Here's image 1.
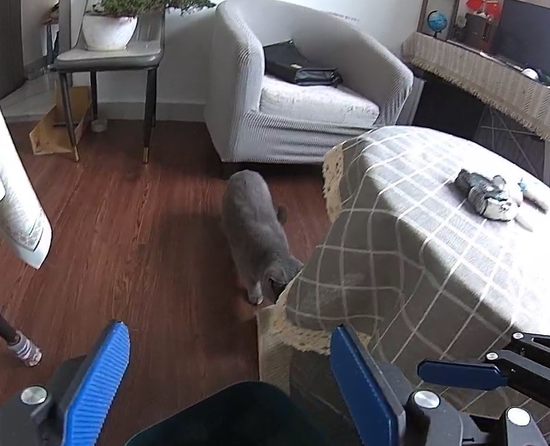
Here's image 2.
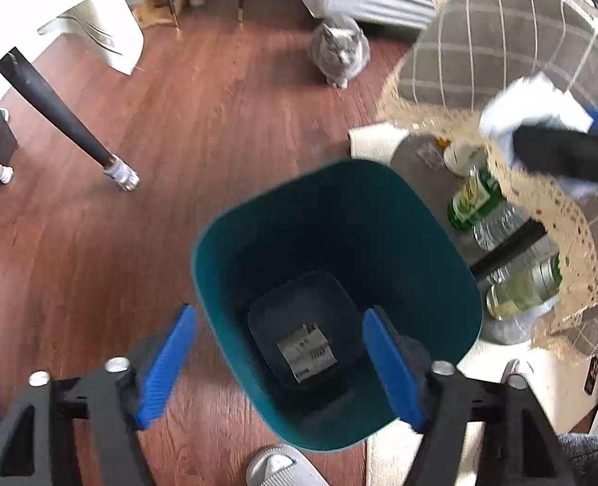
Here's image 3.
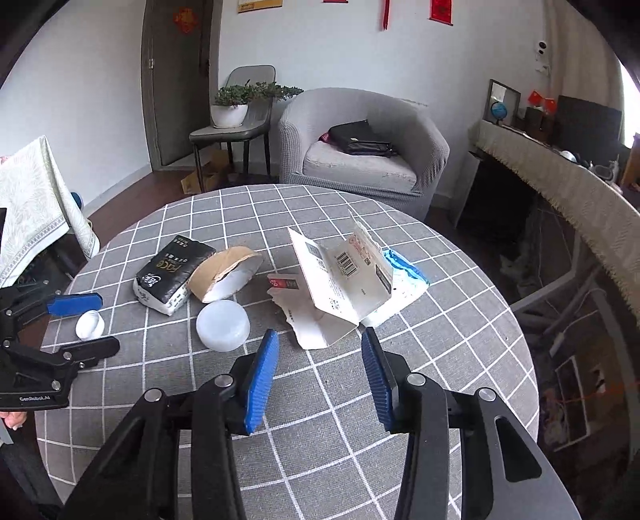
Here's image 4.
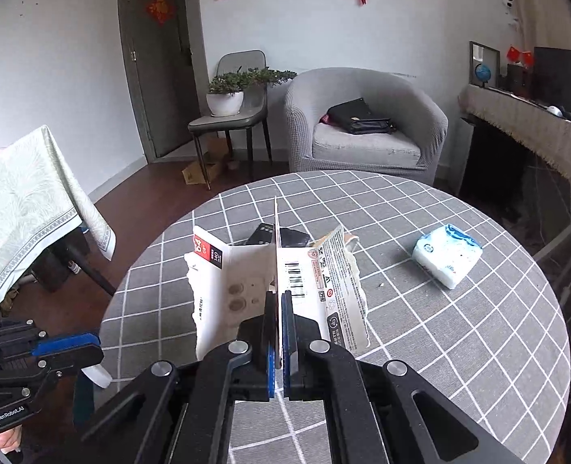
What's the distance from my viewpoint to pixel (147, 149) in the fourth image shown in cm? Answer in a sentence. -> I'd say 205.1 cm.
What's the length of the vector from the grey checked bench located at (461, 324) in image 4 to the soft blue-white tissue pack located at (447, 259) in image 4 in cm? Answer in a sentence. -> It's about 6.2 cm.
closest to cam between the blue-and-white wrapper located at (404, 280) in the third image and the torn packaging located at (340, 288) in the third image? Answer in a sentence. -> The torn packaging is closest.
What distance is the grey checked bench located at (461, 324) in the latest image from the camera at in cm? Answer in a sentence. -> It's roughly 15.8 cm from the lens.
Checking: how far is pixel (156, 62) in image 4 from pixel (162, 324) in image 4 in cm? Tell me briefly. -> About 259.6 cm, straight-line.
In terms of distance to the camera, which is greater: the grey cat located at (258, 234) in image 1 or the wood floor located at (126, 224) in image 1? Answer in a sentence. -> The wood floor is farther.
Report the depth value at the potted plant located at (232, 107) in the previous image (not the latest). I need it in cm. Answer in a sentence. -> Its depth is about 105.0 cm.
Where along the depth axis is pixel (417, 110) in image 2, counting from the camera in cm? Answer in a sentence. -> I'd say 26.1 cm.
